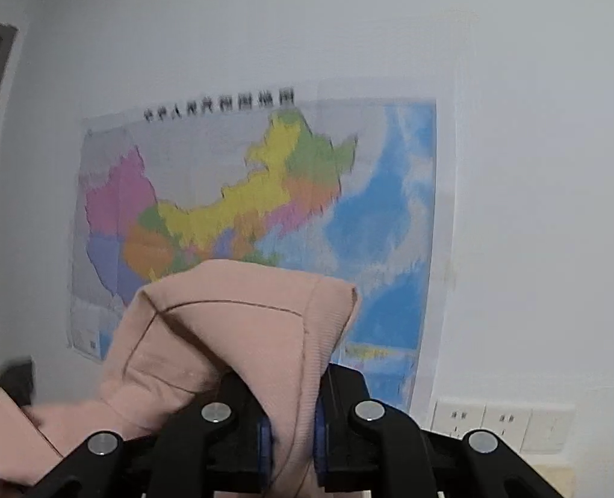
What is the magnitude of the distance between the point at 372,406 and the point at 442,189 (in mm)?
444

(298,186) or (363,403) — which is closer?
(363,403)

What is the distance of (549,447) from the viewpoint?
0.39 m

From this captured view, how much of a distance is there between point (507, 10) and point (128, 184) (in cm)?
75.8

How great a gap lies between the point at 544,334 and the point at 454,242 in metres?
0.18

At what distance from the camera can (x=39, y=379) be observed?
0.86 meters

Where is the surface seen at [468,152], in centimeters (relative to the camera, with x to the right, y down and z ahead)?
(22.0, -13.1, 46.2)

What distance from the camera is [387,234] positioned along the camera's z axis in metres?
0.50

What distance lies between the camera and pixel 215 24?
615 mm

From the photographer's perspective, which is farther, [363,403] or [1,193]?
[1,193]

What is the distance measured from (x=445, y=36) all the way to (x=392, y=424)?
56.0 centimetres

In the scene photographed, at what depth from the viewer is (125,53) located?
70.8 centimetres

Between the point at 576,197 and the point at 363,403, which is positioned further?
the point at 576,197

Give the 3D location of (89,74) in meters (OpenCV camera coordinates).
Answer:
(-0.552, -0.453, 0.760)

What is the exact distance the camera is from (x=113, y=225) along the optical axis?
70.6 centimetres

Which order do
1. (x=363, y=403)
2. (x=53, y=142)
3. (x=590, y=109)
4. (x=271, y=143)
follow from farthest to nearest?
(x=53, y=142), (x=271, y=143), (x=590, y=109), (x=363, y=403)

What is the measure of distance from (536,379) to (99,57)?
112.9 cm

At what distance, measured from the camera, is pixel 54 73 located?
2.740 ft

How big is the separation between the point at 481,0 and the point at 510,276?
0.42m

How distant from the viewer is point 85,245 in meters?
0.74

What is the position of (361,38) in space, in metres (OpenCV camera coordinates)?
(0.088, -0.329, 0.513)

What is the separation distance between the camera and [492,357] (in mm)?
446

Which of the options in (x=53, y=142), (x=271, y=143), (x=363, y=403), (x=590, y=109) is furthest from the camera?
(x=53, y=142)
